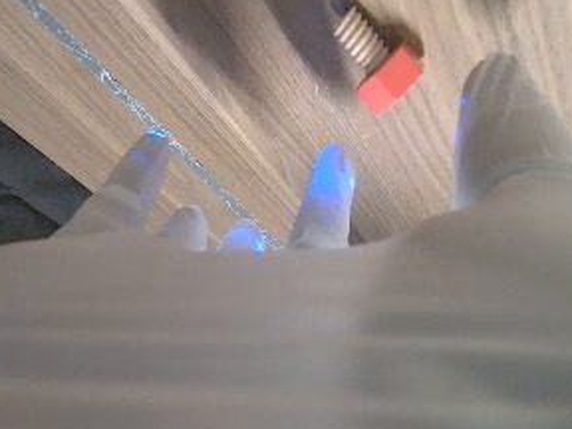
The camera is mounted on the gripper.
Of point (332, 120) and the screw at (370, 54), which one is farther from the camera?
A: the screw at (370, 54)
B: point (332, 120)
B
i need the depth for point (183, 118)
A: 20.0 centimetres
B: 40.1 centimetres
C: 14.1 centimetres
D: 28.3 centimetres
D
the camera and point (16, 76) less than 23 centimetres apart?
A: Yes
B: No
B
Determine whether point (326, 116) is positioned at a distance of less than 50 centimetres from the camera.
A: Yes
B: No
A
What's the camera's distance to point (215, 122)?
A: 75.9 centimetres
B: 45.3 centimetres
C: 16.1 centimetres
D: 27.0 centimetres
D
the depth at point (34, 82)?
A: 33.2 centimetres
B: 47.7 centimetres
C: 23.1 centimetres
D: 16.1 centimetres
A
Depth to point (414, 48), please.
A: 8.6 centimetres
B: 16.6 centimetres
B
